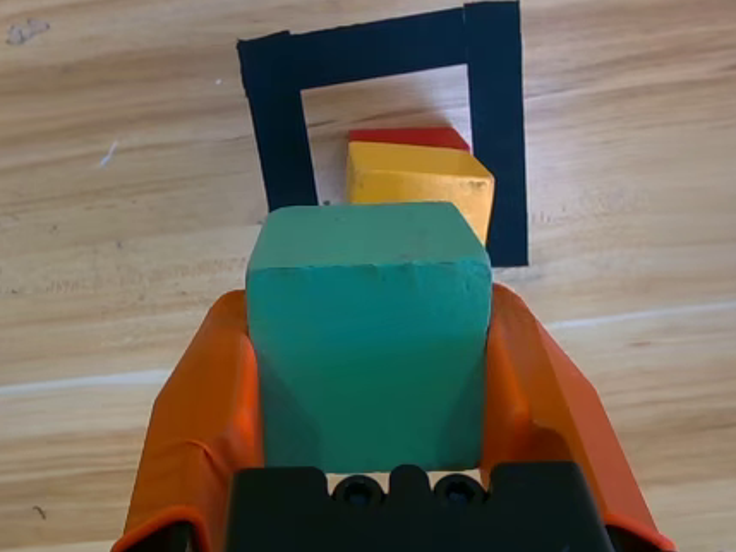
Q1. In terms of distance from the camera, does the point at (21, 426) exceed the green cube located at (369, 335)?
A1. yes

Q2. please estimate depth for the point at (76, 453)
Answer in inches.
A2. Depth: 12.1 in.

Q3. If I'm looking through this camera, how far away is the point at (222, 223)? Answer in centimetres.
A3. I'd estimate 26.9 cm.

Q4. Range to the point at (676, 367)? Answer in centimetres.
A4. 30.1 cm from the camera.

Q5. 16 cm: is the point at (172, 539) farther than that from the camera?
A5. no

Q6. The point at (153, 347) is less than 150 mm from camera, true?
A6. no

